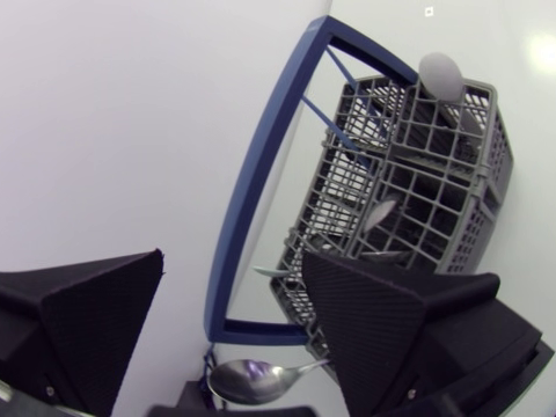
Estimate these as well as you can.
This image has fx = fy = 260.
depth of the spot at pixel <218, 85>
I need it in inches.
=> 16.4 in
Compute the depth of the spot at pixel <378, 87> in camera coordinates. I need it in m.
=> 0.190 m
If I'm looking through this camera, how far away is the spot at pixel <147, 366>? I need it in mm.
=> 539 mm
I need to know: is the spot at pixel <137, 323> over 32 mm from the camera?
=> yes
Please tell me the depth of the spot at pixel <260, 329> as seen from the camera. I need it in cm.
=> 17.9 cm
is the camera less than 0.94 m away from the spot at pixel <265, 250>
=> yes
